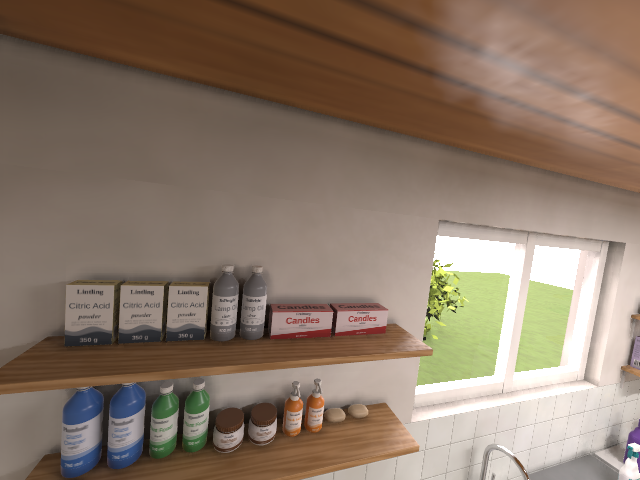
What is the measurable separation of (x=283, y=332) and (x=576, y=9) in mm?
915

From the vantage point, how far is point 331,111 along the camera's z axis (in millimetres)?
827

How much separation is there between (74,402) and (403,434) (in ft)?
3.265

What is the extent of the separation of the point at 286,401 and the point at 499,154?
4.207 feet

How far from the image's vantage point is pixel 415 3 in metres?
0.403

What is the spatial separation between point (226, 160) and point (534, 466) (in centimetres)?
224.9

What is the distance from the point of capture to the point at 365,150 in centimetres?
91.6

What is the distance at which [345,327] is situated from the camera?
0.864 m

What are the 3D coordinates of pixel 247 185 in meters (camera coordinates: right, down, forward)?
(-0.230, -0.173, 0.802)

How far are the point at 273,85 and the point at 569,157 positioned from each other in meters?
1.187

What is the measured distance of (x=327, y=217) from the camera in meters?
0.897

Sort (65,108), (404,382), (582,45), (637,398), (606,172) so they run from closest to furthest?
(582,45) → (65,108) → (404,382) → (606,172) → (637,398)

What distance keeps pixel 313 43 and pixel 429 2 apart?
0.223m

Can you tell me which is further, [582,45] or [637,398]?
[637,398]

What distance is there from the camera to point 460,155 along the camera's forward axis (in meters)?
1.053

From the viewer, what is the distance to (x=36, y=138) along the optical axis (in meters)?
0.634

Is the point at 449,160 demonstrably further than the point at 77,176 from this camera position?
Yes

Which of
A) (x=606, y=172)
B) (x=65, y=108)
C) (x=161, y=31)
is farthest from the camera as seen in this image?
(x=606, y=172)

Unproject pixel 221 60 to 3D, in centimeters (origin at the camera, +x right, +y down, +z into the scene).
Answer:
(-23.7, -43.2, 61.0)

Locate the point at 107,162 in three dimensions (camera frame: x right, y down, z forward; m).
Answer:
(-0.574, -0.209, 0.684)

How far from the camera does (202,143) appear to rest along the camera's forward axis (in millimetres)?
750

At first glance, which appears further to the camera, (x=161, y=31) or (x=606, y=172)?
(x=606, y=172)

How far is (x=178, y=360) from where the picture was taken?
2.068ft
